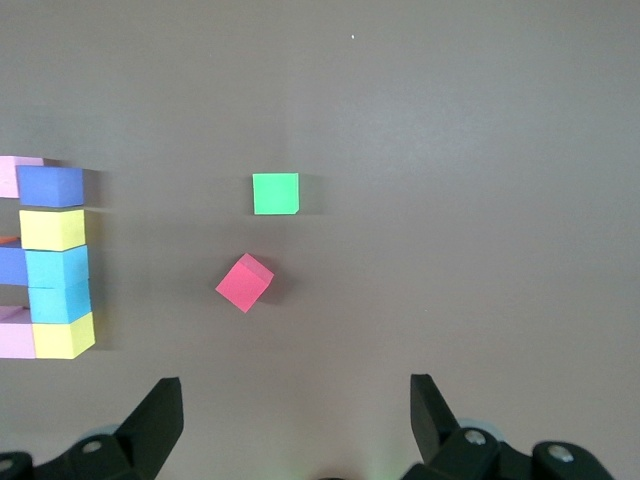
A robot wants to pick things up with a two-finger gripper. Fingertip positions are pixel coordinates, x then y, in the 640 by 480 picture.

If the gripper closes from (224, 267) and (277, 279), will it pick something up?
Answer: Yes

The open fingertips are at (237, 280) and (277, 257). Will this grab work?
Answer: No

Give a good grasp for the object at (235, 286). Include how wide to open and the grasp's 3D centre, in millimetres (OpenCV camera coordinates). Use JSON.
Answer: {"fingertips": [[227, 265], [266, 296]], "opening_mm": 79, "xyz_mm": [-122, 64, 623]}

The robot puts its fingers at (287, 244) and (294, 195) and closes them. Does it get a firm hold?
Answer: No

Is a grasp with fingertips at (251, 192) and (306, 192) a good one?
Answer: Yes

